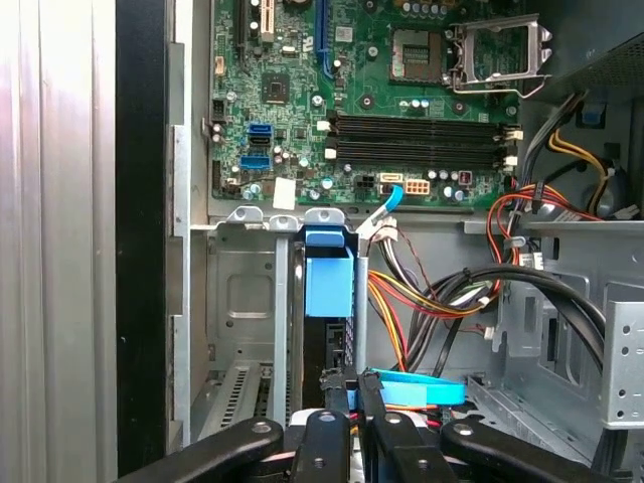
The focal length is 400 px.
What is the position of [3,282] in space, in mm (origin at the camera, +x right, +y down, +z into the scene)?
(-252, 28, 311)

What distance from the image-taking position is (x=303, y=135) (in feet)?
1.003

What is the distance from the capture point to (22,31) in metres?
0.302

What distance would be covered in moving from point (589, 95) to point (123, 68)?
339 mm

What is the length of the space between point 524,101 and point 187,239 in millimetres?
307

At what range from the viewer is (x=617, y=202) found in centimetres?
33.2

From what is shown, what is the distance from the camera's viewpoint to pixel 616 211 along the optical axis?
33.1 cm

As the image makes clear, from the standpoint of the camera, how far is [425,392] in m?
0.191

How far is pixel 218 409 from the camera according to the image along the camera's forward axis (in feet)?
0.796

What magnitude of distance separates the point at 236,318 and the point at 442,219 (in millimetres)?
189

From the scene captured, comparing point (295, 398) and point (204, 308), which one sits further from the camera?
point (204, 308)

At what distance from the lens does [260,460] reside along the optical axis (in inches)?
3.89

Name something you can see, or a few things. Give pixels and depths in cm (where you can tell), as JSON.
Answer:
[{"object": "motherboard", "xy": [382, 91], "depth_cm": 31.2}, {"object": "disk", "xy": [329, 303], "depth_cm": 17.6}, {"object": "light-blue flat cable", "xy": [418, 386]}]

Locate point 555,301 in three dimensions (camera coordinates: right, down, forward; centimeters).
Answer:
(14.4, 3.4, 24.3)

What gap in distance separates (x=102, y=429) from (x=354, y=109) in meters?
0.330

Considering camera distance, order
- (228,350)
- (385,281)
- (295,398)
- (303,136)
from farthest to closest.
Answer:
1. (228,350)
2. (303,136)
3. (385,281)
4. (295,398)

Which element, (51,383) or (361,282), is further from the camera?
(51,383)

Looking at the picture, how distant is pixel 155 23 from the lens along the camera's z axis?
149mm
